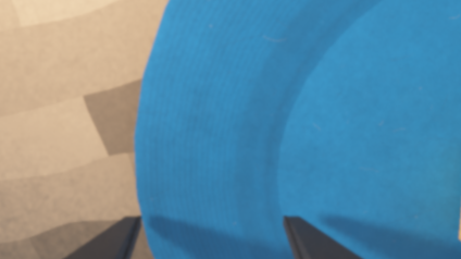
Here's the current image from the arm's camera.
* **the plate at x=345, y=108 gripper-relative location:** Right by 51 millimetres, up by 40 millimetres, forward by 17 millimetres
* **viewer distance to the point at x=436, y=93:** 128 millimetres
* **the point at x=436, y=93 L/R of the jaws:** Right
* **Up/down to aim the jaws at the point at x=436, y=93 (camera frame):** Up
